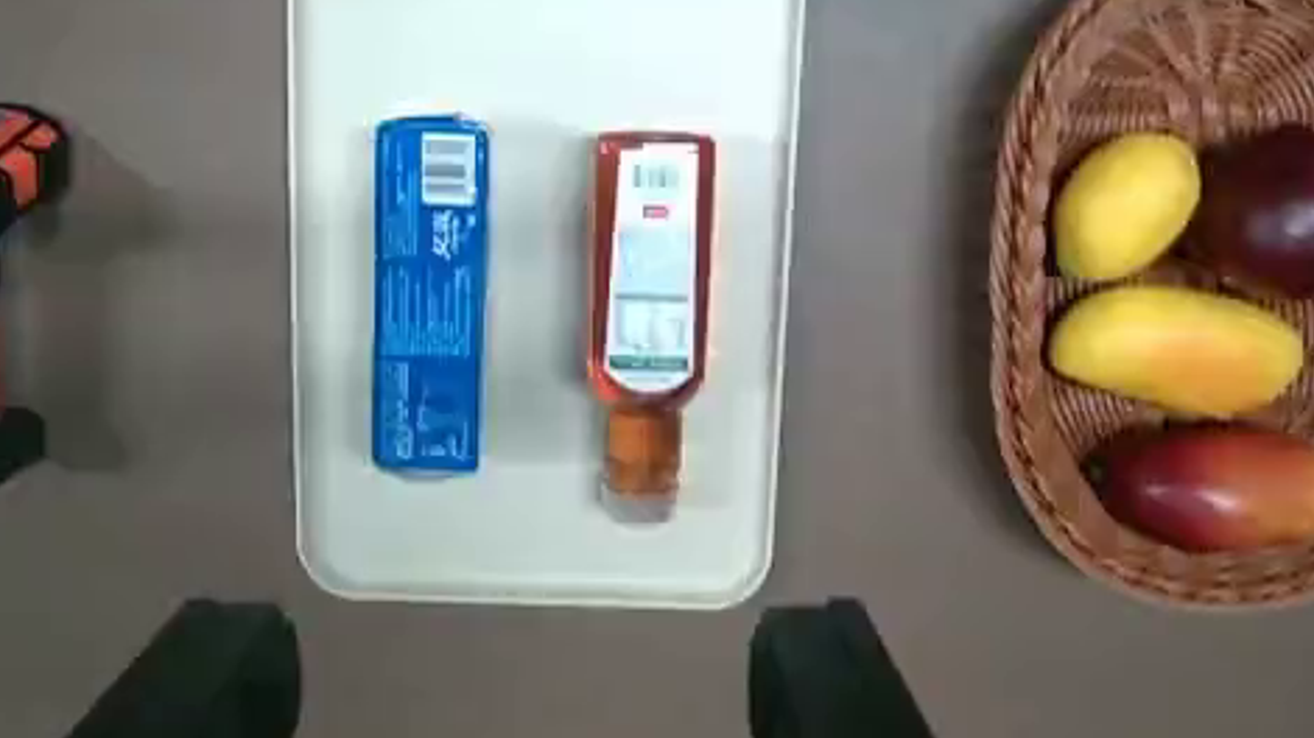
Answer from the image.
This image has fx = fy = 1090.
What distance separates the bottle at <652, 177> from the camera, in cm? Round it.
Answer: 52
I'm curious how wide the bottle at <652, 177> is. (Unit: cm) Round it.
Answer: 6
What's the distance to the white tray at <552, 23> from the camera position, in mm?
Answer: 563
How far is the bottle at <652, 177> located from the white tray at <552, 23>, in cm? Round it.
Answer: 11
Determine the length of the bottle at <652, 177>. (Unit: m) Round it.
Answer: 0.19
